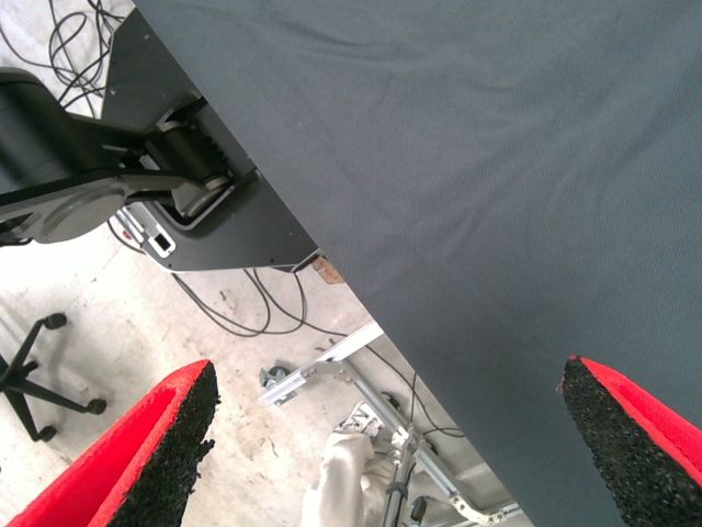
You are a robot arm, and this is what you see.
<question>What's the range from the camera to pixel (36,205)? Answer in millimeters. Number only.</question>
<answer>434</answer>
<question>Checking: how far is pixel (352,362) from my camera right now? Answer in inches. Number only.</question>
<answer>55.7</answer>
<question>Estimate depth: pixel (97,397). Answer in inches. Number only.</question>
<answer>75.7</answer>
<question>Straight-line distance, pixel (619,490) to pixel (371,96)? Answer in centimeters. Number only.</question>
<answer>20.6</answer>
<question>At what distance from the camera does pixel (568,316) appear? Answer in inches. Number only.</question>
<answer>9.5</answer>
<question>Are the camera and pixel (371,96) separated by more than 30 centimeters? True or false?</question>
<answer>False.</answer>
